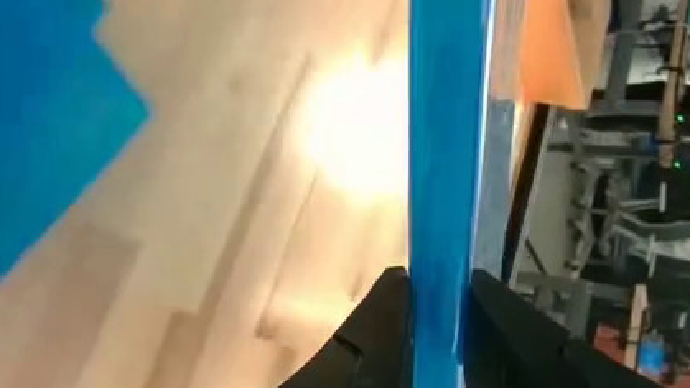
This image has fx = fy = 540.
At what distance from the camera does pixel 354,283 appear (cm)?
Around 36.8 centimetres
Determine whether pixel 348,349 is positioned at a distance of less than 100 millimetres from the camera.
Yes
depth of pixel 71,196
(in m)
Around 0.206 metres
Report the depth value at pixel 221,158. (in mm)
Around 262 millimetres
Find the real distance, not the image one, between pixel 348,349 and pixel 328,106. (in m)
Around 0.267 metres
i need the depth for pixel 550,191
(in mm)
Around 4002 millimetres
